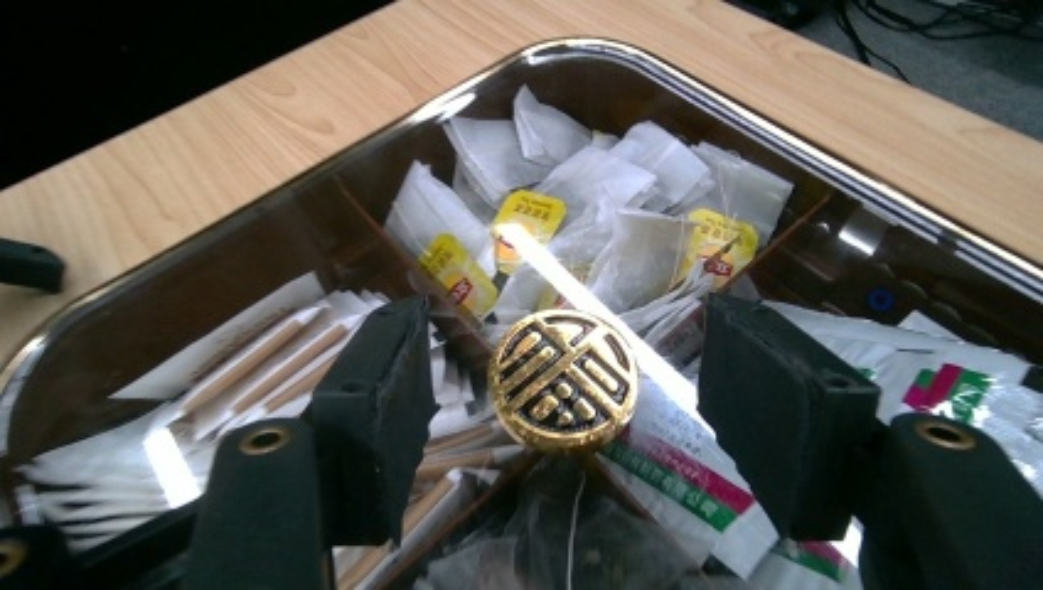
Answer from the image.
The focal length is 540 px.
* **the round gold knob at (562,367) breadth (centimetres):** 3.2
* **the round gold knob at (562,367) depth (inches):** 4.7
